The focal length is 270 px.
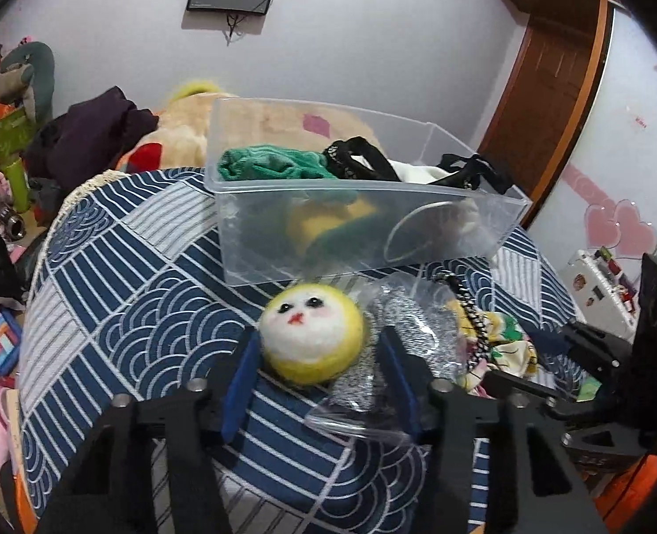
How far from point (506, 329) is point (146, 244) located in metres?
0.259

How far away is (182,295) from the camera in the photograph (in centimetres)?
14.3

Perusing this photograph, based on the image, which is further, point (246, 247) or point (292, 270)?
point (292, 270)

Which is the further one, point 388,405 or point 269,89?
point 269,89

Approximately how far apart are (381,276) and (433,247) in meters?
0.050

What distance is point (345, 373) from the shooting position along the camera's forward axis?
0.119 meters

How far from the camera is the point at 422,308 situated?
0.141 meters

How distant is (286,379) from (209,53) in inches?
59.51

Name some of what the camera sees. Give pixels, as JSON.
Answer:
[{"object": "clear bag", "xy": [417, 327]}, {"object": "clear plastic bin", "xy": [249, 191]}, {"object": "wooden door", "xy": [554, 81]}]

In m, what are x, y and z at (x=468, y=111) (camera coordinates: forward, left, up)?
(1.750, -1.163, 1.267)

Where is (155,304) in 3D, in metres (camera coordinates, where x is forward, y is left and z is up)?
(0.134, 0.100, -0.022)

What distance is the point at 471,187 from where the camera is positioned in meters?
0.164

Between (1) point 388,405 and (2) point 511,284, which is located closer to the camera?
(1) point 388,405

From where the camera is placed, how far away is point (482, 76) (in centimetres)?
151.3

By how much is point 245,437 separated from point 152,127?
660 mm

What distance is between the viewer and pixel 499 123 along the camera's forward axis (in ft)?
5.607

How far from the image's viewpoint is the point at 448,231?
0.622 ft

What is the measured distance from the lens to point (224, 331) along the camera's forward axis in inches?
5.38
